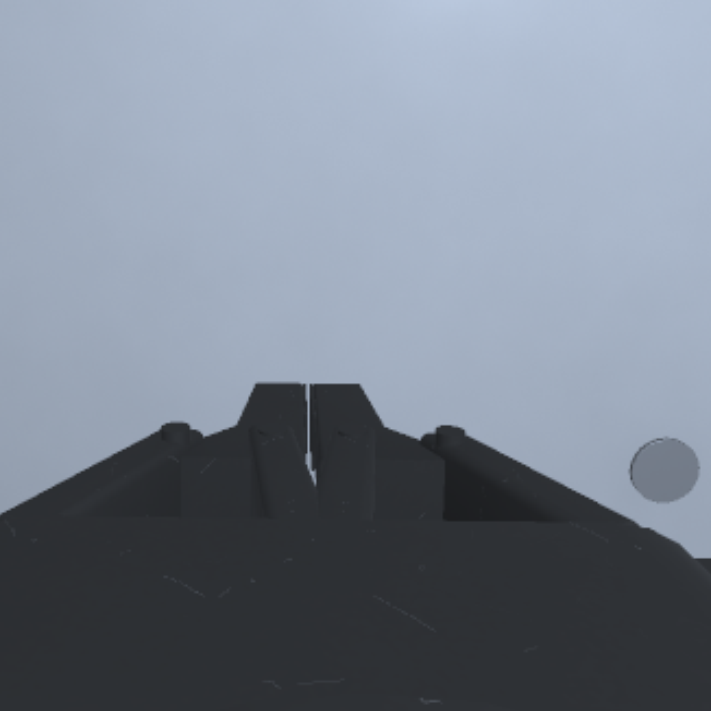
Camera distance of pixel (x=177, y=1)? 20.6 cm.
Given 40 cm, is the coin at (x=664, y=470) nearer the camera than that? (Y/N) Y.
For this image, determine the depth of pixel (x=238, y=395). 24.6 cm.
Please tell me the depth of pixel (x=219, y=247) as seen from the camera. 23.0 cm.
